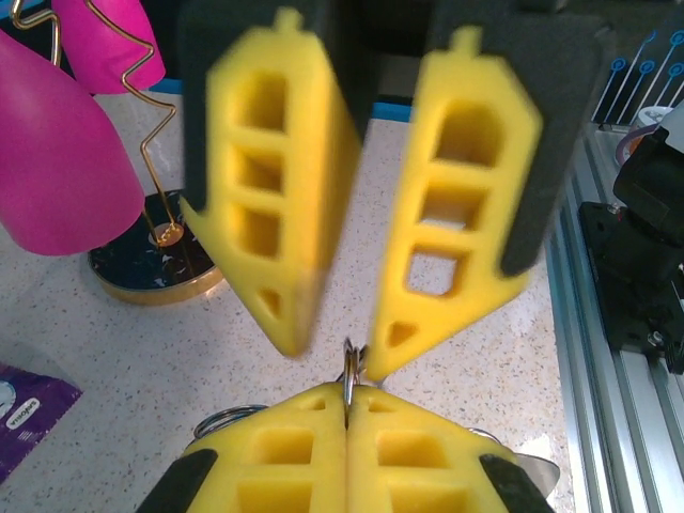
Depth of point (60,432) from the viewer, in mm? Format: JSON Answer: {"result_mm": 315}
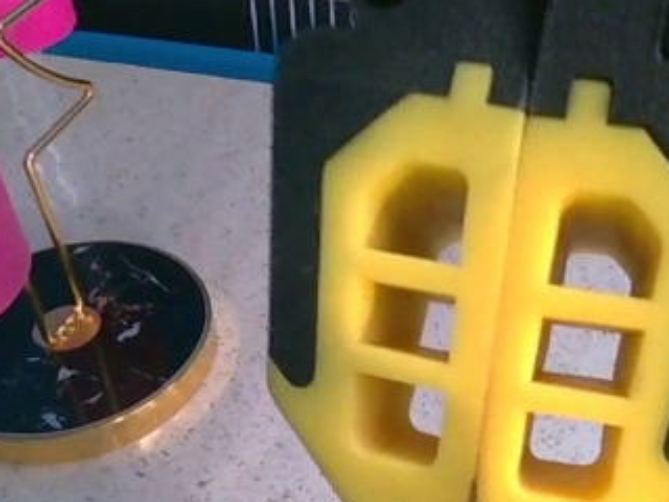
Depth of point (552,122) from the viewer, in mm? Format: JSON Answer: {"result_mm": 77}
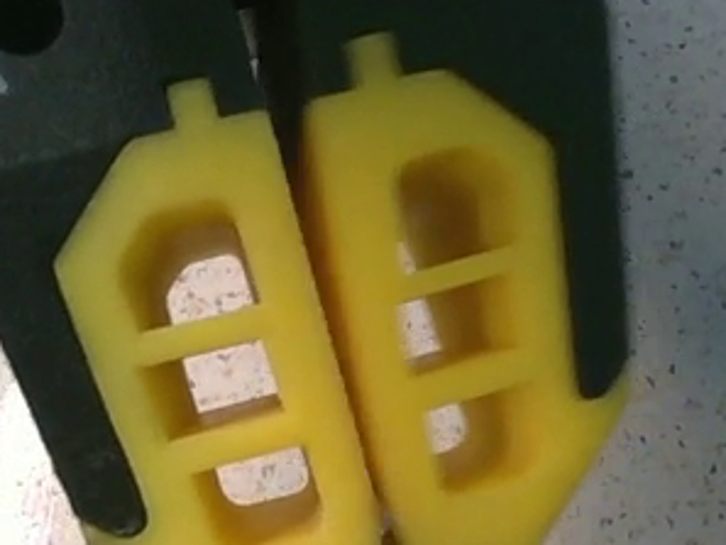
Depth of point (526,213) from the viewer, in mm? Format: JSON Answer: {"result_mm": 85}
